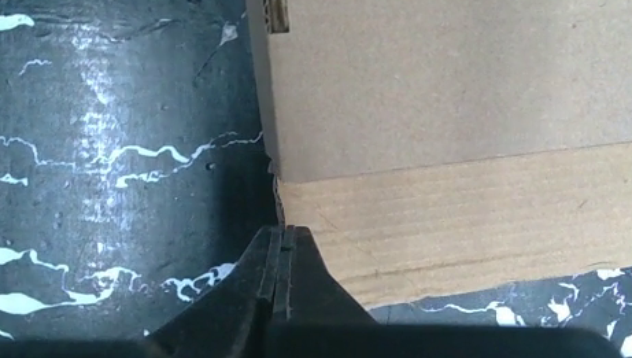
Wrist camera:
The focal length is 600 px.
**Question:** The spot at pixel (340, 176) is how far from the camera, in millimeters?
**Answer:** 126 millimeters.

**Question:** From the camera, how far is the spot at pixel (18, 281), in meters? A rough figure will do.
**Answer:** 0.17 meters.

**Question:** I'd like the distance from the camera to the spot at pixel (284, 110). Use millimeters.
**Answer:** 121 millimeters.

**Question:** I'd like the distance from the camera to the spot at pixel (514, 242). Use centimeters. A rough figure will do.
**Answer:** 17 centimeters.

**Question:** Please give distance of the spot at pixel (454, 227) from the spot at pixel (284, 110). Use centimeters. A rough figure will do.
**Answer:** 7 centimeters.

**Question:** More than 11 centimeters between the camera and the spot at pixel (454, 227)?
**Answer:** Yep.

